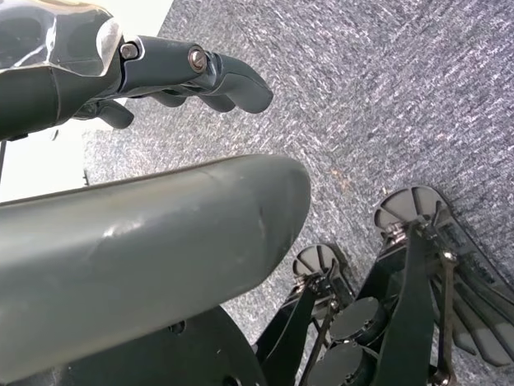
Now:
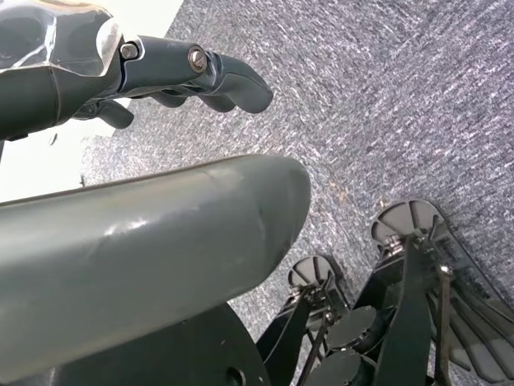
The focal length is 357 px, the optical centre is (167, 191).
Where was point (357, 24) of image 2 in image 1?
[354, 8]
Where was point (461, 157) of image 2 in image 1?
[464, 142]
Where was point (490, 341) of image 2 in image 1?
[495, 325]
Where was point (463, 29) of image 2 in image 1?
[463, 9]
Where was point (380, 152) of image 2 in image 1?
[382, 139]
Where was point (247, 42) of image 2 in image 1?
[244, 30]
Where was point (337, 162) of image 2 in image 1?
[338, 150]
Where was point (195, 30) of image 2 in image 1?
[191, 20]
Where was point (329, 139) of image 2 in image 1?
[329, 127]
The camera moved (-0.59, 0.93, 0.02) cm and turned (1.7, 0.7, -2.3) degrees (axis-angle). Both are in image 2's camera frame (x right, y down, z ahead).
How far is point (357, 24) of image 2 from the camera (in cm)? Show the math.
In image 1: (354, 8)
Lens distortion: small
With the camera's turn undone = (354, 8) rotated by (-1.7, -0.7, 2.3) degrees = (353, 30)
Shift in y = 30 - 24 = 6 px, too small to triangulate
Depth by eye ≈ 62.2 cm
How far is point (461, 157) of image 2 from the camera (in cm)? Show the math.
In image 1: (464, 142)
Lens distortion: small
With the camera's turn undone = (464, 142) rotated by (-1.7, -0.7, 2.3) degrees = (457, 165)
Shift in y = 165 - 157 = 8 px, too small to triangulate
Depth by eye ≈ 48.7 cm
